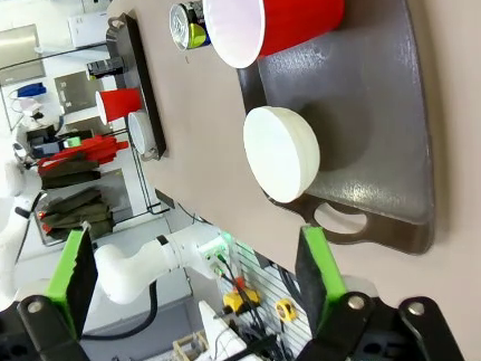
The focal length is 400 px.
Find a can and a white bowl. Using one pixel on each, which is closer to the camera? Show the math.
Can: at (188, 27), depth ≈ 57.4 cm
White bowl: at (281, 148), depth ≈ 42.5 cm
Comparison: 42.5 < 57.4
Closer: white bowl
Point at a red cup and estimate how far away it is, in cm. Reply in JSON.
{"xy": [265, 6], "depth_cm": 29.1}
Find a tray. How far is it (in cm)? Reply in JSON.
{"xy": [352, 81], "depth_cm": 37.3}
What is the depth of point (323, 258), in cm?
11.3
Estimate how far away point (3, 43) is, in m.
4.094
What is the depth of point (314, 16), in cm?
32.9
